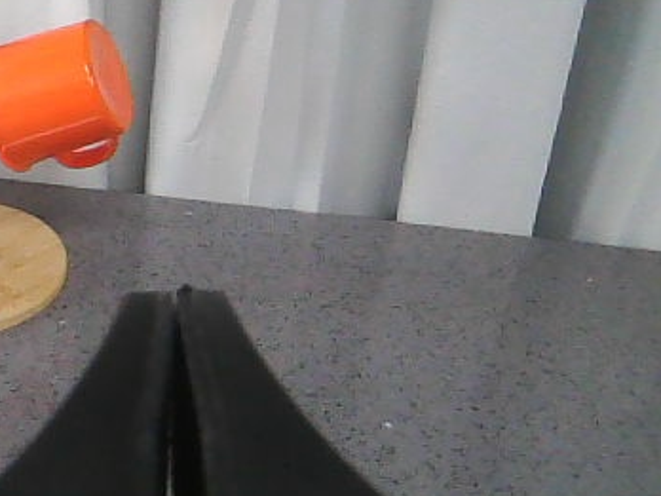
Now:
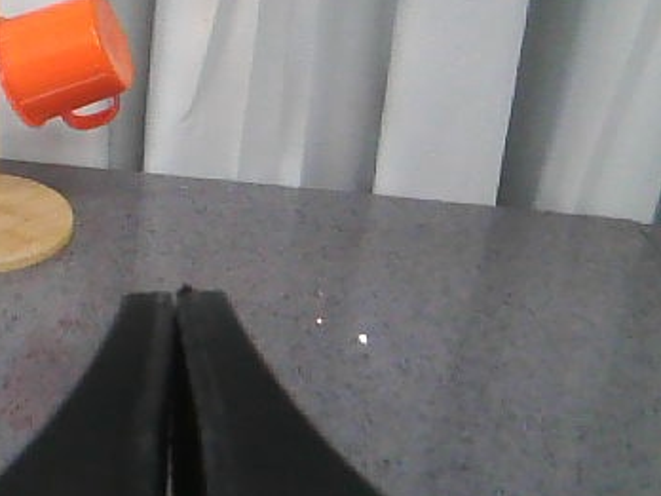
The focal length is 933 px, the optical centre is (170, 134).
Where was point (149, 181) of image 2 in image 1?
[151, 206]
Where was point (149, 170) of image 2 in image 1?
[152, 192]
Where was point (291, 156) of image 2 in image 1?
[308, 179]
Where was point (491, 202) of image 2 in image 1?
[527, 232]
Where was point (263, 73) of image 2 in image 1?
[279, 92]
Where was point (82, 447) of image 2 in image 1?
on the gripper
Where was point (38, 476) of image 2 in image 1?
on the gripper
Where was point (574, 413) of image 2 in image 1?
out of view
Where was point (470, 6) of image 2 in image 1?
[514, 24]
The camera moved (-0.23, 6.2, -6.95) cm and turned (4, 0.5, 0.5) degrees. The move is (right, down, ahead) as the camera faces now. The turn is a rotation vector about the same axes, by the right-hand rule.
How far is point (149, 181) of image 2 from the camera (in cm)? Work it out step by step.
Match in image 1: (151, 206)
Lens distortion: small
With the camera's turn undone = (151, 206) rotated by (-4, -0.5, -0.5) degrees = (144, 272)
Shift in y = 272 - 181 = 91 px
Pixels from centre = 272 - 134 = 138 px
Depth = (focal length * move down - pixels from centre * move ahead) / shift = (933 * 6.2 - 138 * (-6.95)) / 91 = (5784.6 - (-959.1)) / 91 = 6743.7 / 91 = 74.1 cm
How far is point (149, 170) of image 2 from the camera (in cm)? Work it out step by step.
Match in image 1: (152, 192)
Lens distortion: small
With the camera's turn undone = (152, 192) rotated by (-4, -0.5, -0.5) degrees = (144, 258)
Shift in y = 258 - 170 = 88 px
Pixels from centre = 258 - 134 = 124 px
Depth = (focal length * move down - pixels from centre * move ahead) / shift = (933 * 6.2 - 124 * (-6.95)) / 88 = (5784.6 - (-861.8)) / 88 = 6646.4 / 88 = 75.5 cm
